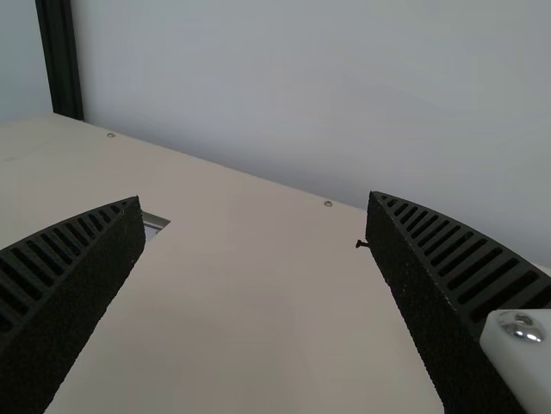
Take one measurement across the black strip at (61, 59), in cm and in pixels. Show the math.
Real size: about 5.6 cm
Endpoints: (45, 61), (76, 58)
Size in the image = sqrt((76 - 45)^2 + (61 - 58)^2) = 31 px
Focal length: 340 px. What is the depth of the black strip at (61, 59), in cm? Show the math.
Depth = focal length * real size / size in the image = 340 * 5.6 / 31 = 61.4 cm
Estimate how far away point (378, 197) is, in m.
0.116
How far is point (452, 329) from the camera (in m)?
0.071
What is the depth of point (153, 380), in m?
0.280
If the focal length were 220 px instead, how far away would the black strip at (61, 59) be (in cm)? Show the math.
Depth = focal length * real size / size in the image = 220 * 5.6 / 31 = 39.7 cm
